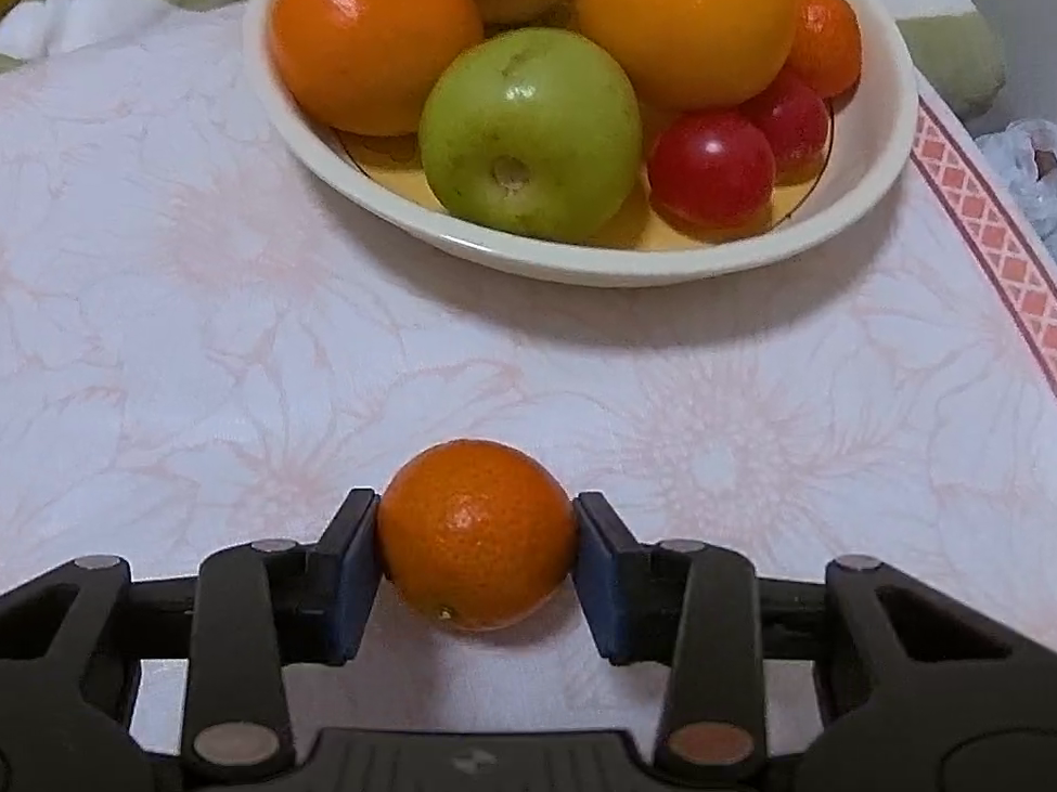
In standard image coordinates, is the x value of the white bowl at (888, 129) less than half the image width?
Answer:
no
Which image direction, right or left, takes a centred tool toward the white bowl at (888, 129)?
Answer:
right
